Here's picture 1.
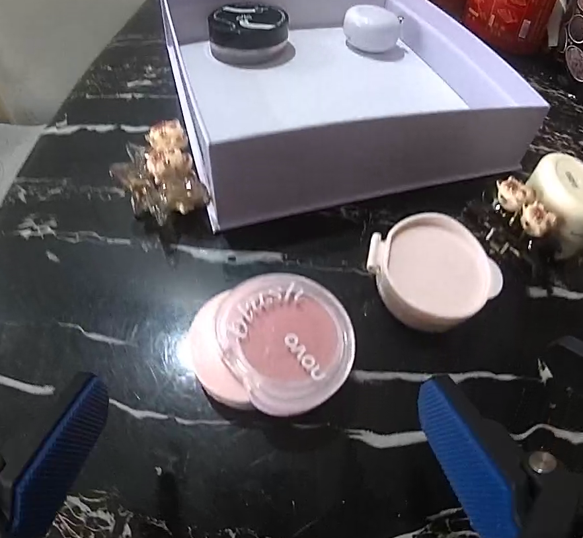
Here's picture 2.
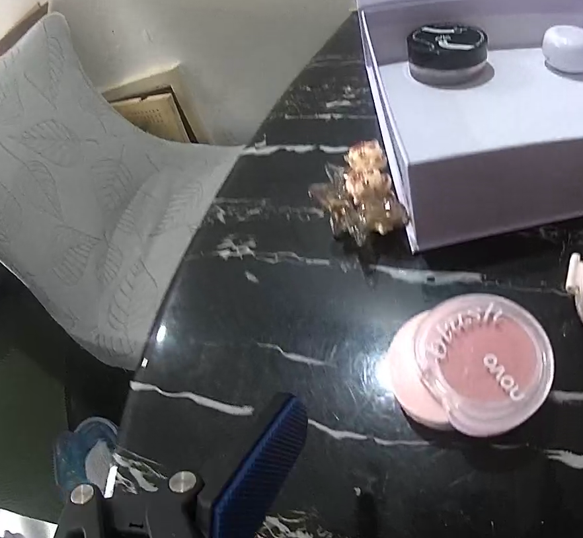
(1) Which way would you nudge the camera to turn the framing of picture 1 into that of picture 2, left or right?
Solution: Left
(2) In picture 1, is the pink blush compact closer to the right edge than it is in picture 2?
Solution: No
